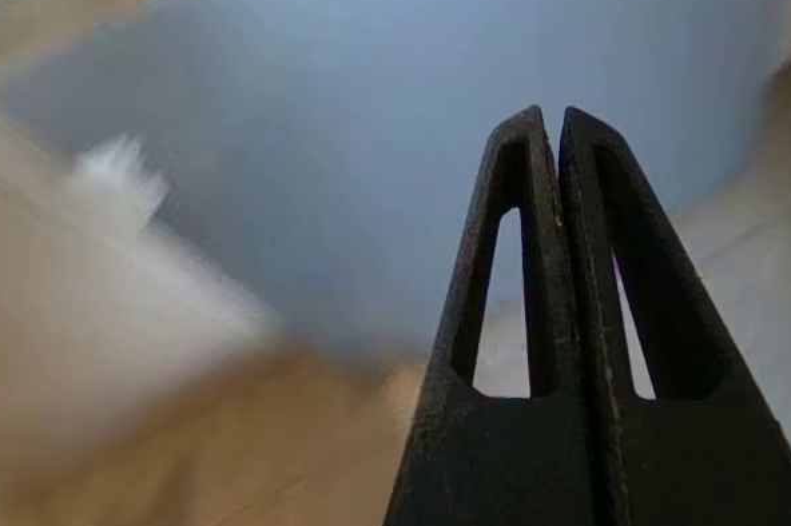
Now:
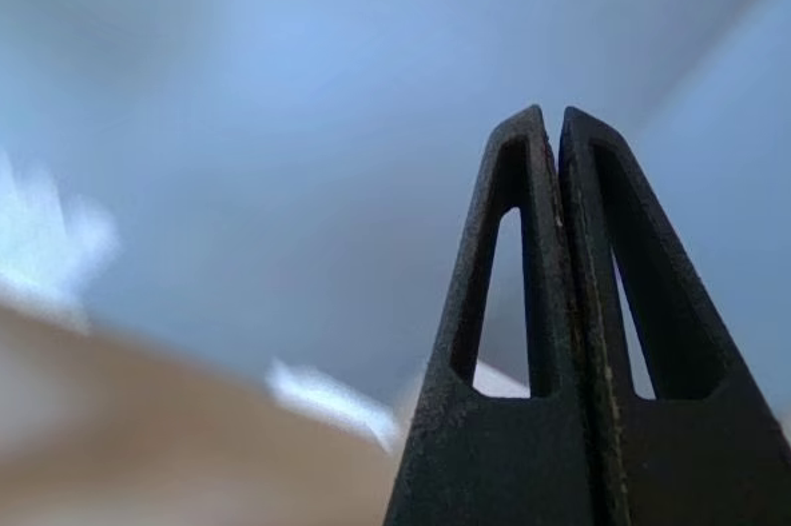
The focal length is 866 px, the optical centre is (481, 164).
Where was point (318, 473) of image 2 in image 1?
out of view
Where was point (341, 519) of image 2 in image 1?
out of view
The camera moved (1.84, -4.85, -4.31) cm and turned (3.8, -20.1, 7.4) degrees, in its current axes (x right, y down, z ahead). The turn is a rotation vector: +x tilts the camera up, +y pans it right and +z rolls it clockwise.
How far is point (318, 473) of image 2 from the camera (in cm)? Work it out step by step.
Same point in image 1: out of view, so can't triangulate
Depth by eye ≈ 89.6 cm
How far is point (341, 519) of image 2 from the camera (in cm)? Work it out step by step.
Same point in image 1: out of view, so can't triangulate
Depth by eye ≈ 98.3 cm
